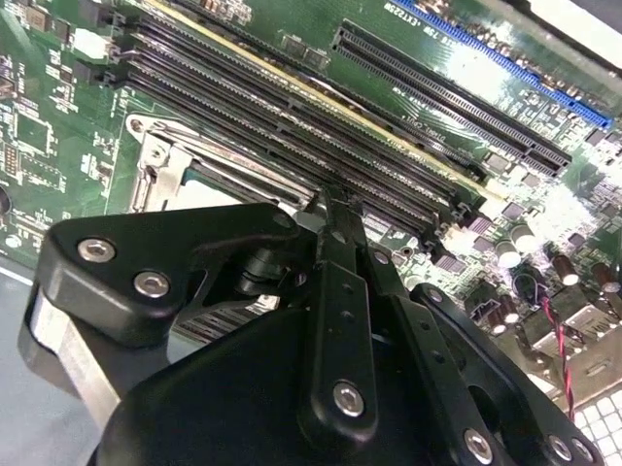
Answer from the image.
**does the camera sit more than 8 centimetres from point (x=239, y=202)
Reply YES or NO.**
YES

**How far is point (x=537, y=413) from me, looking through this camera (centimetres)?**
~8.4 centimetres

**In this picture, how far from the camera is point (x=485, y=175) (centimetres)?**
~14.3 centimetres

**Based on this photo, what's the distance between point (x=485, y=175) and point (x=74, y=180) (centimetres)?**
~18.0 centimetres

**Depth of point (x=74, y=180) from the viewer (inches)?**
~7.1 inches

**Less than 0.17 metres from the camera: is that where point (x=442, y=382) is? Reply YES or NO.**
YES

